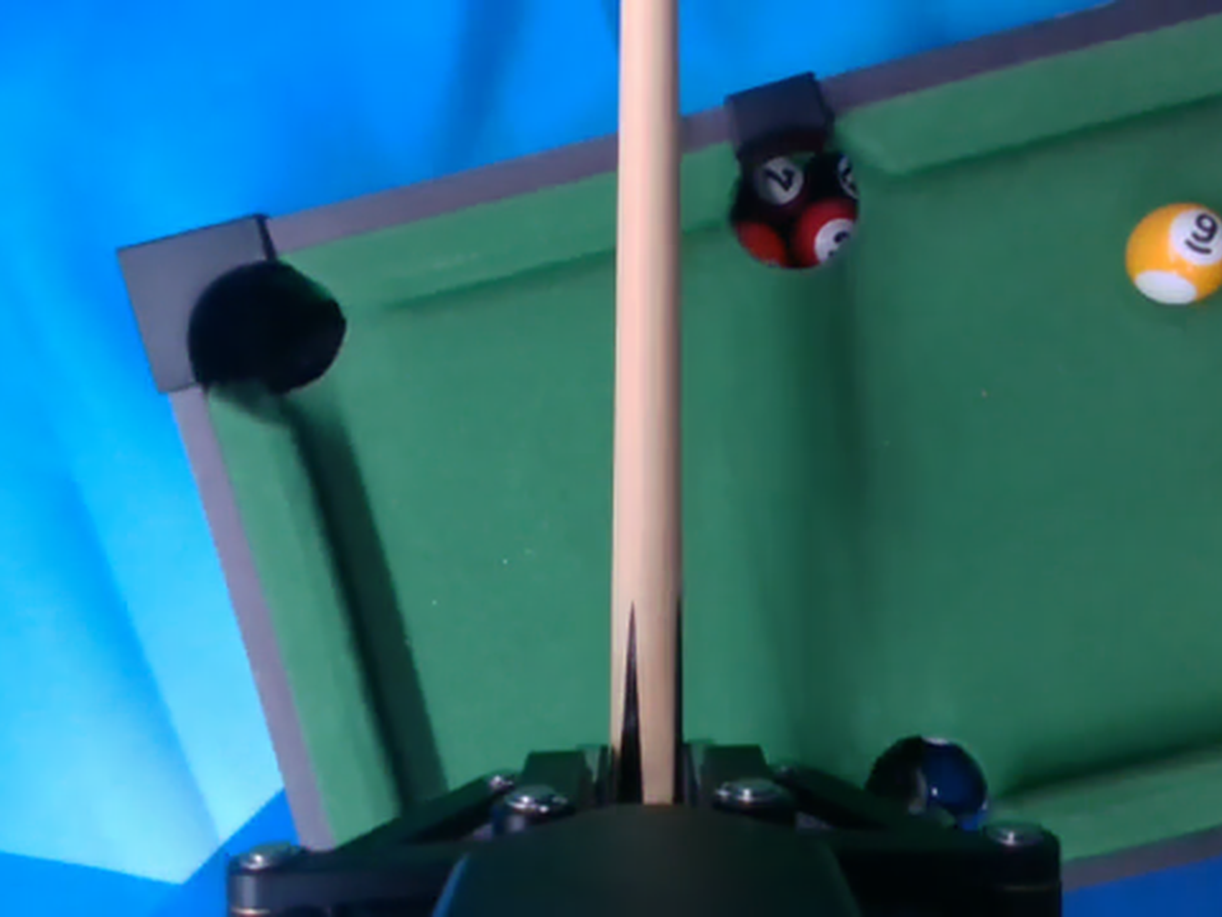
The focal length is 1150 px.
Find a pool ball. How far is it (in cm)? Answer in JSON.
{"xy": [1179, 245], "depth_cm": 28.9}
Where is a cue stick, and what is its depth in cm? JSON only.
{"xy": [653, 317], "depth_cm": 19.6}
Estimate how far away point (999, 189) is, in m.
0.310
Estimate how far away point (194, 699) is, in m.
0.388
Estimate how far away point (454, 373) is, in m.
0.320
